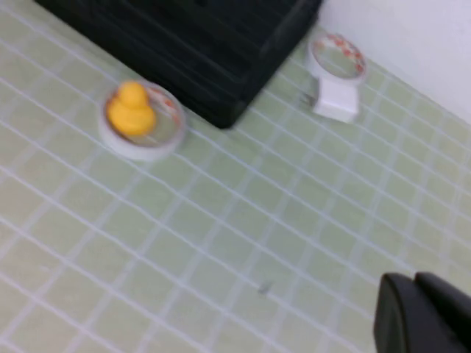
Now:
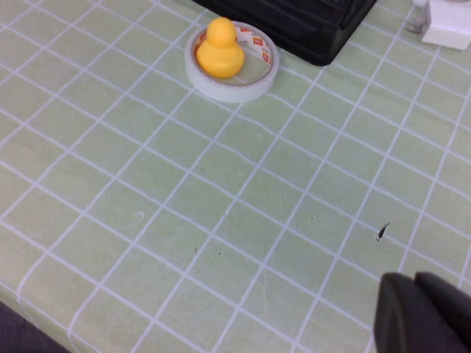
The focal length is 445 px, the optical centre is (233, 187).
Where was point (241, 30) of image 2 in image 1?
[154, 91]
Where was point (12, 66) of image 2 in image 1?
out of view
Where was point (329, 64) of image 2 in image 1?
[230, 128]
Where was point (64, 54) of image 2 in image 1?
out of view
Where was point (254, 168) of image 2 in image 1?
[156, 226]
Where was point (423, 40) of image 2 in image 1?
[313, 111]
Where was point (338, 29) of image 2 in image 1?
[238, 101]
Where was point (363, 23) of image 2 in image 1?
[265, 91]
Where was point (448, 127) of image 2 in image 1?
[327, 193]
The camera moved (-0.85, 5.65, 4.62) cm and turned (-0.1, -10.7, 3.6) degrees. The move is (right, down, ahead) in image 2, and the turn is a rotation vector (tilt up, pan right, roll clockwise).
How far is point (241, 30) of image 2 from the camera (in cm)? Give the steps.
In image 1: (154, 91)
Lens distortion: small
Corrected for the turn = (154, 91) rotated by (0.1, 10.7, -3.6) degrees = (232, 94)
Shift in y = 94 - 30 = 64 px
Pixels from centre = 94 - 187 = -93 px
Depth = (focal length * move down - pixels from centre * move ahead) / shift = (445 * 5.65 - (-93) * 4.62) / 64 = (2514.25 - (-429.66)) / 64 = 2943.91 / 64 = 46.0 cm
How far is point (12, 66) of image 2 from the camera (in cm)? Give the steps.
In image 1: out of view, so can't triangulate
Depth: about 42.3 cm
